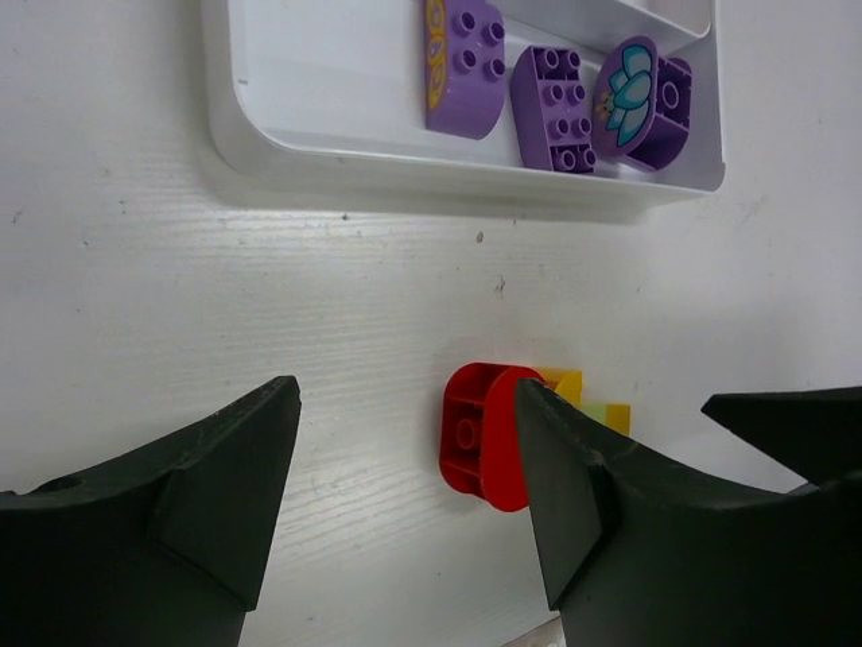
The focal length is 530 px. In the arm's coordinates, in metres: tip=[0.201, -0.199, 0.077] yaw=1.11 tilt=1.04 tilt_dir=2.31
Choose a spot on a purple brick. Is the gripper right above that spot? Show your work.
Purple brick: pixel (465, 61)
Going straight down, the gripper lands at: (322, 379)
Offset right in the image ≈ 0.054 m
Offset up in the image ≈ 0.134 m
Image right, in the arm's axes = (cos(yaw), sin(yaw)) = (cos(1.11), sin(1.11)) = (0.445, 0.896)
Image up, in the arm's axes = (-sin(yaw), cos(yaw)) = (-0.896, 0.445)
Move = offset right × image right + offset up × image up = 0.054 × (0.445, 0.896) + 0.134 × (-0.896, 0.445) = (-0.096, 0.108) m
New position = tip + move = (0.201, -0.199) + (-0.096, 0.108) = (0.105, -0.091) m
Distance to move = √((-0.096)² + 0.108²) = 0.144 m
Lined up (within 0.02 m)? 0.144 ≥ 0.02, so no
